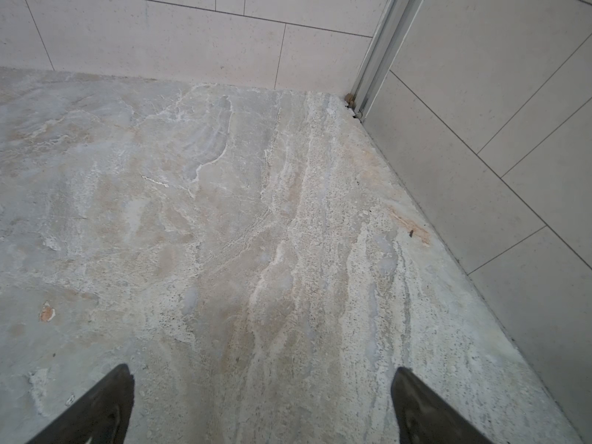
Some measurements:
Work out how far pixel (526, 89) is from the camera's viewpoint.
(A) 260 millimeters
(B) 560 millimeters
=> (A) 260 millimeters
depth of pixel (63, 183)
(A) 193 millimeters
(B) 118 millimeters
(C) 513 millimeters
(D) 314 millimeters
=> (A) 193 millimeters
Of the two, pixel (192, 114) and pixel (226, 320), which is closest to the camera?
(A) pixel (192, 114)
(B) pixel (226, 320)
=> (B) pixel (226, 320)
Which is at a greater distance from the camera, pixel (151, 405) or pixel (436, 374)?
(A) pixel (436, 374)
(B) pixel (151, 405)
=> (A) pixel (436, 374)
